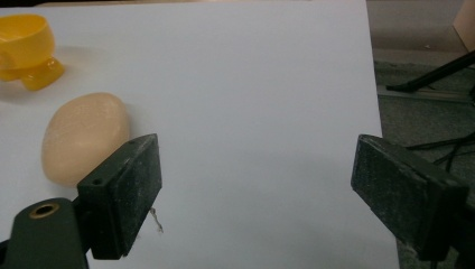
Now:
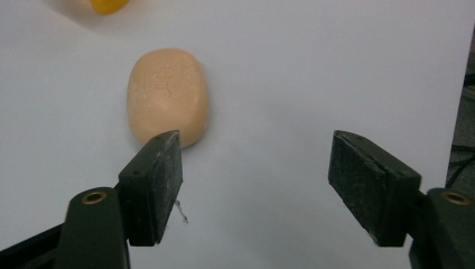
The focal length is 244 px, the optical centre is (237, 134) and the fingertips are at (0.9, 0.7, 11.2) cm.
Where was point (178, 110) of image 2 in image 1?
[91, 139]
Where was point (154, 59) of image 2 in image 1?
[71, 104]
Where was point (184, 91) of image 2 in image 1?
[99, 121]
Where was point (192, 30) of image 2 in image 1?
[120, 81]
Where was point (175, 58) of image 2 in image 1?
[92, 98]
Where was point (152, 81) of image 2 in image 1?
[67, 120]
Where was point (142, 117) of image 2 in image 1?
[54, 154]
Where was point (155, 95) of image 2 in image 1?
[67, 132]
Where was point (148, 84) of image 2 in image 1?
[62, 124]
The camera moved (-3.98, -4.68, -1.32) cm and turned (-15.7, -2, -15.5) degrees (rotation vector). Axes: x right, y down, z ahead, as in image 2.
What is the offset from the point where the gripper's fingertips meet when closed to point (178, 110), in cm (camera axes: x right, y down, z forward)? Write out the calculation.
Same point in image 1: (91, 139)
Lens distortion: small
Corrected for the turn = (91, 139) rotated by (15.7, 2, 15.5) degrees = (108, 32)
Shift in y = 32 - 110 = -78 px
Pixels from centre = 32 - 134 = -102 px
Depth = (focal length * move down - pixels from centre * move ahead) / shift = (244 * (-4.68) - (-102) * (-1.32)) / (-78) = (-1141.92 - 134.64) / (-78) = -1276.56 / (-78) = 16.4 cm
Right of the camera = (x - centre x) * depth / focal length = (178 - 237) * 16.4 / 244 = -4.0 cm
Down from the camera = (y - centre y) * depth / focal length = (110 - 134) * 16.4 / 244 = -1.6 cm
Offset = (right, down, depth) - fingertips = (-4.0, -1.6, 16.4) - (0.9, 0.7, 11.2) = (-4.9, -2.3, 5.2) cm
Is that point where the fingertips would close? no
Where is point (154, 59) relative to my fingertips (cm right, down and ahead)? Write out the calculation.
Same point in image 1: (71, 104)
Lens distortion: small
Corrected for the turn = (71, 104) rotated by (15.7, 2, 15.5) degrees = (92, -13)
Shift in y = -13 - 59 = -72 px
Pixels from centre = -13 - 134 = -147 px
Depth = (focal length * move down - pixels from centre * move ahead) / shift = (244 * (-4.68) - (-147) * (-1.32)) / (-72) = (-1141.92 - 194.04) / (-72) = -1335.96 / (-72) = 18.6 cm
Right of the camera = (x - centre x) * depth / focal length = (154 - 237) * 18.6 / 244 = -6.3 cm
Down from the camera = (y - centre y) * depth / focal length = (59 - 134) * 18.6 / 244 = -5.7 cm
Offset = (right, down, depth) - fingertips = (-6.3, -5.7, 18.6) - (0.9, 0.7, 11.2) = (-7.2, -6.4, 7.4) cm
Is that point where the fingertips would close? no
